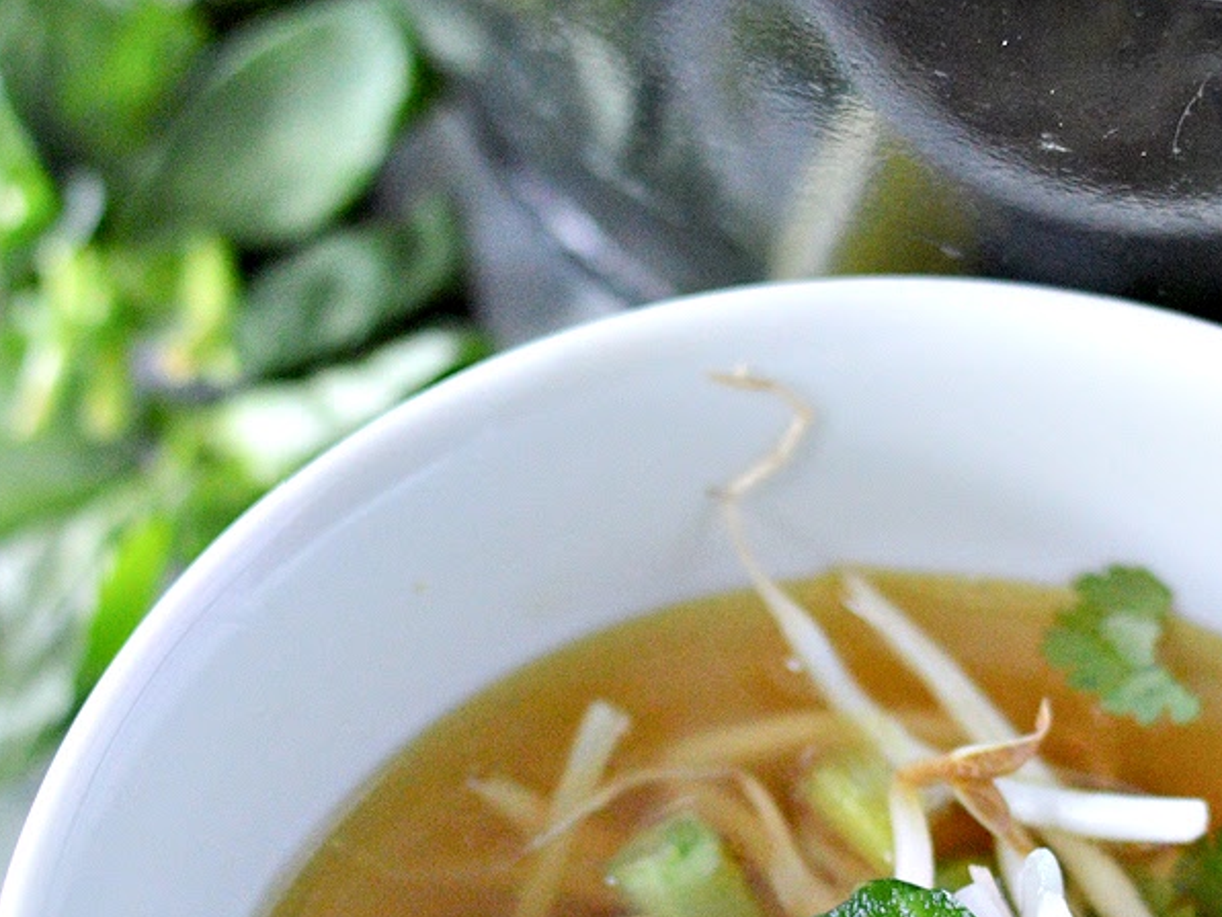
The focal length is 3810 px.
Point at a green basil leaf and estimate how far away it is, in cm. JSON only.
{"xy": [281, 124], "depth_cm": 48.2}
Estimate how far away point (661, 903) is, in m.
0.397
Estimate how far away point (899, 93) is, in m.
0.377
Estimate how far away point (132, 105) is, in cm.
48.2
